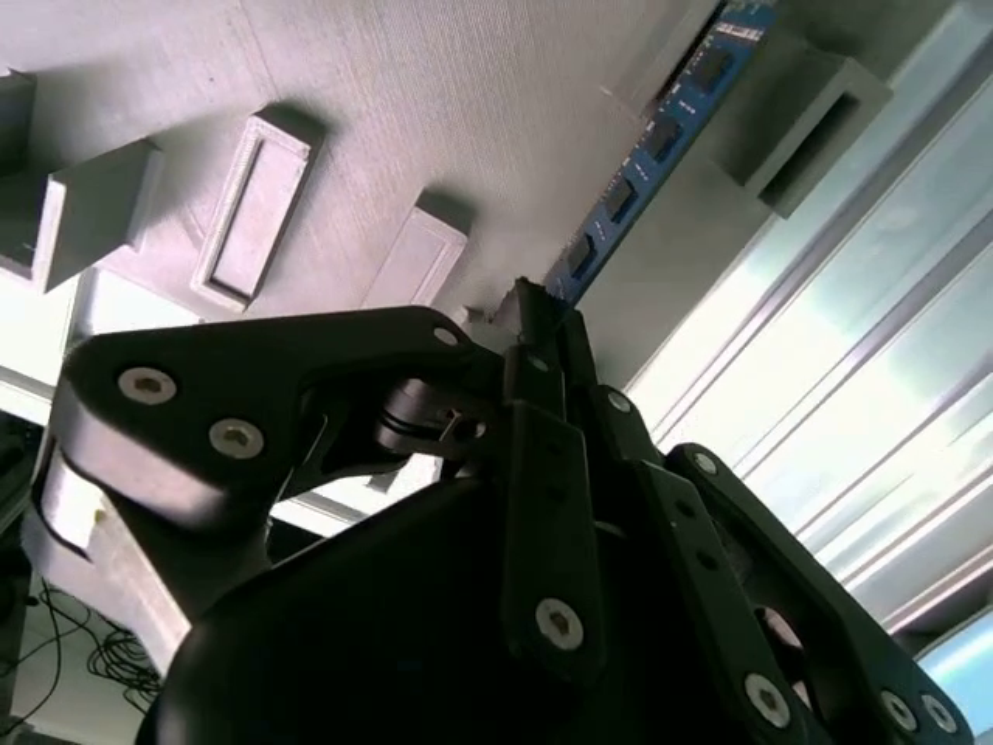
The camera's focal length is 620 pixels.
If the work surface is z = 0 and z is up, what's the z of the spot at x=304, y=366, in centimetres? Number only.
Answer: 9.9
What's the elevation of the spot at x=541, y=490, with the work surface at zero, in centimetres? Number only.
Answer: 11.3
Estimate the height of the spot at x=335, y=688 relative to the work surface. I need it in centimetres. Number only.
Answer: 14.4
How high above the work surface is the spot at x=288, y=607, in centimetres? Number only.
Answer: 13.7
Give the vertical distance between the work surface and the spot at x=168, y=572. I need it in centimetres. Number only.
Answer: 13.3
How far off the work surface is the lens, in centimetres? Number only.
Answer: 17.7
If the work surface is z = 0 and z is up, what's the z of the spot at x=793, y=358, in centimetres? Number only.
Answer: 0.0
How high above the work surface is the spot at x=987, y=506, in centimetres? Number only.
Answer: 0.0
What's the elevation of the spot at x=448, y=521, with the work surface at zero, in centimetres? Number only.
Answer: 11.8
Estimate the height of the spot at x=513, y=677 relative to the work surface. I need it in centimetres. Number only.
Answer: 13.9
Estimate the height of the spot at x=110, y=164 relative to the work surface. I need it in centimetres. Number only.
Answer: 1.7
